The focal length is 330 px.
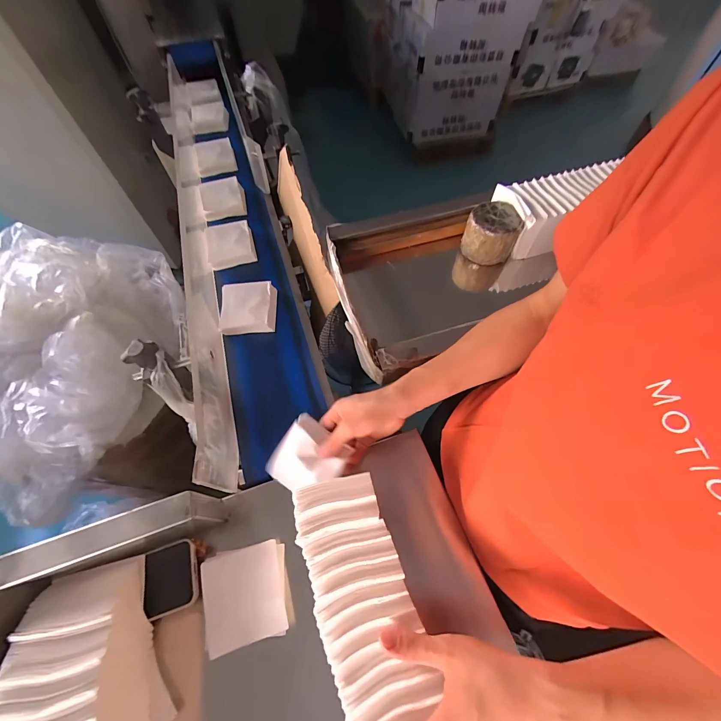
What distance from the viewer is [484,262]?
1.980 feet

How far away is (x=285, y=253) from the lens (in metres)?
0.730

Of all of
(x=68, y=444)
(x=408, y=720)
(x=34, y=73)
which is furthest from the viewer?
(x=34, y=73)

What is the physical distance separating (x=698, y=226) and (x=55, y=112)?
172.6 centimetres

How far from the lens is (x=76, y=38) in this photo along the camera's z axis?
1.149m

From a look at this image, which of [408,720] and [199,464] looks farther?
[199,464]

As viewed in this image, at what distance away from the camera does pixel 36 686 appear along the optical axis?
0.304 m

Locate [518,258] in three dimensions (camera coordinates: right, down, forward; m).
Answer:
(0.297, -0.192, 0.617)

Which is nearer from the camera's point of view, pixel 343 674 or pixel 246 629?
pixel 343 674

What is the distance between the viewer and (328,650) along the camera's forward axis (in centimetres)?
31.7

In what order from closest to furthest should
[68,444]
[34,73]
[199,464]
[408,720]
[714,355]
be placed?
[714,355] → [408,720] → [199,464] → [68,444] → [34,73]

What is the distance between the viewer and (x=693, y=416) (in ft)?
0.564

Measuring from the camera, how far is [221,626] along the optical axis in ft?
1.259

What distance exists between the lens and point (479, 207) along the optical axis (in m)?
0.581

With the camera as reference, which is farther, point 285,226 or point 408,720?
point 285,226

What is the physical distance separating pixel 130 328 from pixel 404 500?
0.805 meters

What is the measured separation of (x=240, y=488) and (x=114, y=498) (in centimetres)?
91.2

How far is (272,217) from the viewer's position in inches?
30.74

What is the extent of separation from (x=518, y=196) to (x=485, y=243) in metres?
0.091

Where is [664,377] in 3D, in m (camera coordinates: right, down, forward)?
(0.170, 0.009, 0.184)

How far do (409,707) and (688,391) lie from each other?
346mm

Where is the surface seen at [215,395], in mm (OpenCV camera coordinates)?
(-210, 51, 479)

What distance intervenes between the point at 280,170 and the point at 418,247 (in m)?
0.382
